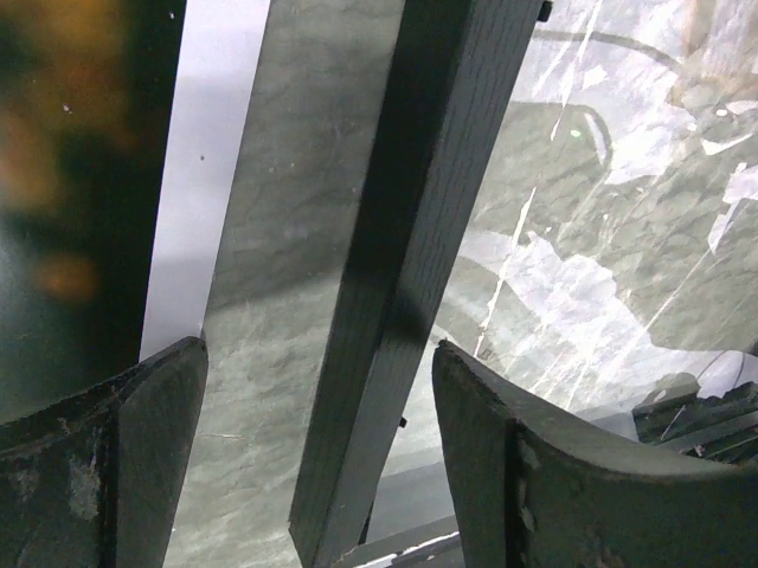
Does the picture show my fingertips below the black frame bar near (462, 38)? Yes.
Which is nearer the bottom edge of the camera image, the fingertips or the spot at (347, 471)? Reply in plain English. The spot at (347, 471) is closer to the bottom edge than the fingertips.
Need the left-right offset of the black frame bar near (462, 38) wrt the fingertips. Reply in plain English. The left/right gap between the gripper fingers and the black frame bar near (462, 38) measures 32 millimetres right.
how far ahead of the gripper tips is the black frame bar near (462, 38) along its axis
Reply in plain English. Moving straight along its axis, the tool tip reaches the level of the black frame bar near (462, 38) after 27 millimetres.
